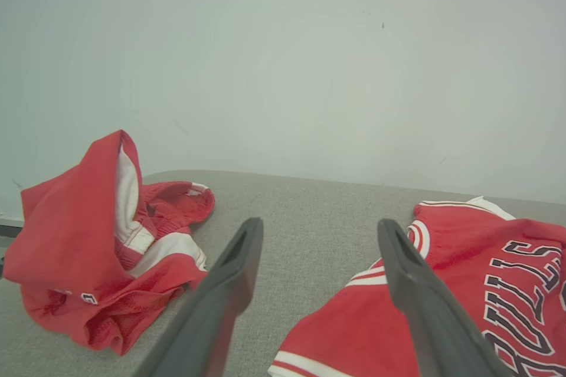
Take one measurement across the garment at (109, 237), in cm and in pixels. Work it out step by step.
True size ≈ 17.7 cm
Endpoints: (29, 315), (166, 182)
Size in the image = √((166 − 29)² + (315 − 182)²) = 191 px
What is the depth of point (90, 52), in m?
0.558
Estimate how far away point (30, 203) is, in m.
0.242
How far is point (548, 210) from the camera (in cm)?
44.9
